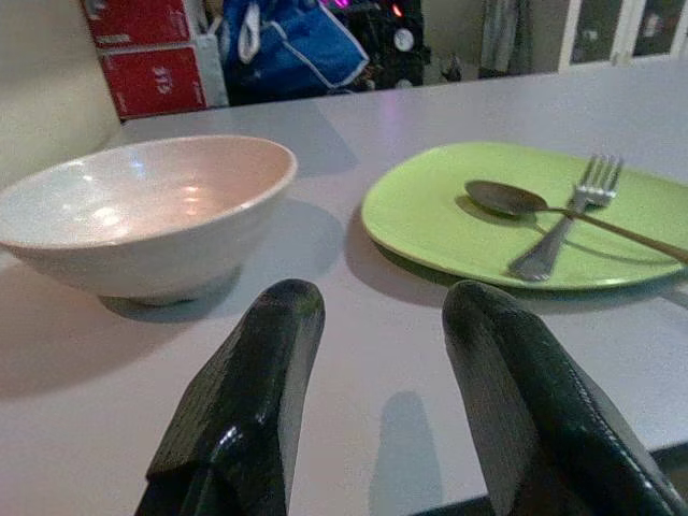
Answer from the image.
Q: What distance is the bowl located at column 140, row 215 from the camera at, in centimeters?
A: Depth: 29.6 centimeters.
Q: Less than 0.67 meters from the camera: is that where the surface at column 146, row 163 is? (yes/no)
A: Yes.
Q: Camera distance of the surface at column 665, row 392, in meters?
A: It's roughly 0.185 meters from the lens.
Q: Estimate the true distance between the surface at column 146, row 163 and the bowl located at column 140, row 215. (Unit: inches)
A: About 1.6 inches.
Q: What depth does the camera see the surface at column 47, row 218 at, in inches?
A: I'd estimate 10.0 inches.
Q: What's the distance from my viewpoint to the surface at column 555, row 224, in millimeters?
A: Roughly 281 millimeters from the viewpoint.
